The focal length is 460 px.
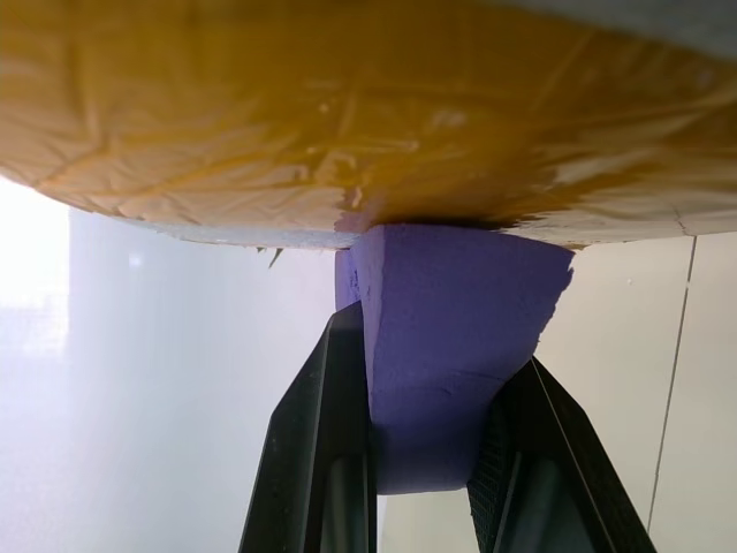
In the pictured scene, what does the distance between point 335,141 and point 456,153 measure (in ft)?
0.04

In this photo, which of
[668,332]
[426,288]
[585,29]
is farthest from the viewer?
[668,332]

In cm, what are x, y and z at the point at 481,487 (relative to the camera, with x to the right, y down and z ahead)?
(1.8, 3.3, 7.1)

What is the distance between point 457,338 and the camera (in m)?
0.06

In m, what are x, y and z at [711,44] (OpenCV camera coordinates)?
(0.028, -0.019, 0.036)

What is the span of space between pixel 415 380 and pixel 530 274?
0.070ft

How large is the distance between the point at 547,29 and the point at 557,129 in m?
0.01

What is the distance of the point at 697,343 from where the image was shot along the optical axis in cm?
25.4

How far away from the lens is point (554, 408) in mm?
67

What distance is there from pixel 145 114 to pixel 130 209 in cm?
2.9

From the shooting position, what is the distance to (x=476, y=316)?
0.06 metres

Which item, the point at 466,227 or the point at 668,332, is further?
the point at 668,332

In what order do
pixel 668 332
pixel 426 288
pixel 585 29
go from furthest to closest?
pixel 668 332
pixel 426 288
pixel 585 29

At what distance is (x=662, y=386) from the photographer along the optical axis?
27.1 centimetres

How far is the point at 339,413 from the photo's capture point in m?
0.06

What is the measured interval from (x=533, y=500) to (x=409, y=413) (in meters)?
0.02

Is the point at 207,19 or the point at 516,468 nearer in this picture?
the point at 207,19

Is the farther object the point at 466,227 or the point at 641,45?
the point at 466,227

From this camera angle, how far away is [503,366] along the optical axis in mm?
65

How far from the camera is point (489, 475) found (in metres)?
0.07

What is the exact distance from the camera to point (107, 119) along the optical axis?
46 millimetres

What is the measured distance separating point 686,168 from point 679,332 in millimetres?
261

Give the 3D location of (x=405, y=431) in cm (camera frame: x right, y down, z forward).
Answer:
(0.6, 2.3, 6.7)
